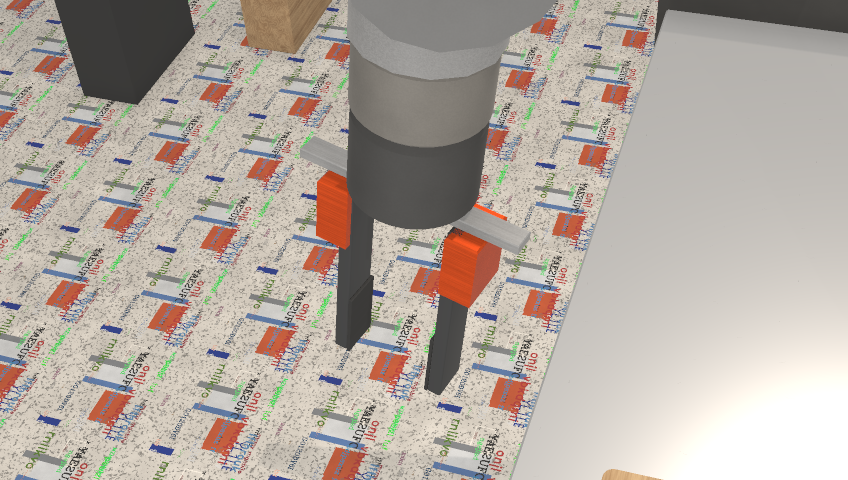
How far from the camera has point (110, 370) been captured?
86.82 inches

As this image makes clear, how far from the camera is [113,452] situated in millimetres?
2070

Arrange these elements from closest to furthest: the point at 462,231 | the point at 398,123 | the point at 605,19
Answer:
the point at 398,123, the point at 462,231, the point at 605,19

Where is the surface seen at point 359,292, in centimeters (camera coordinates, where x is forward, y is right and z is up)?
(64.8, -3.5, -2.9)

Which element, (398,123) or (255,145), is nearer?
(398,123)

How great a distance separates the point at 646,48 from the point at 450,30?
8.110ft

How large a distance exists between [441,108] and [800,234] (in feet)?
2.159

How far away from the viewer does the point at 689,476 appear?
0.894 metres

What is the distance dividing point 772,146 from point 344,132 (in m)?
1.606

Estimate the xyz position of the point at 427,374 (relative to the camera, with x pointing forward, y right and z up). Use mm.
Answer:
(647, 2, -73)

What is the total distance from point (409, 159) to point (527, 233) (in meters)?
0.076

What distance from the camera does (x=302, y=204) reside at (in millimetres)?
2508

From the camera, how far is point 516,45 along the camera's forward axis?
2880 millimetres

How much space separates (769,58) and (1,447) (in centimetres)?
148.9

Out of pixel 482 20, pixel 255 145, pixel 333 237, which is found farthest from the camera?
pixel 255 145

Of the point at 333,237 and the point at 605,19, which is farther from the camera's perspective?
the point at 605,19

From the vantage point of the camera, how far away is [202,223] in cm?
248.2

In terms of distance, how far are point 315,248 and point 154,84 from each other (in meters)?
0.721

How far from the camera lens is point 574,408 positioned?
3.103 feet

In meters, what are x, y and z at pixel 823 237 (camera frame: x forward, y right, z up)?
(1.068, 0.358, 0.002)

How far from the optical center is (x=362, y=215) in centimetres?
61.1

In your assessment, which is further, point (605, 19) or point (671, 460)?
point (605, 19)

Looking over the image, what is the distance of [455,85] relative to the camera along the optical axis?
0.499 meters
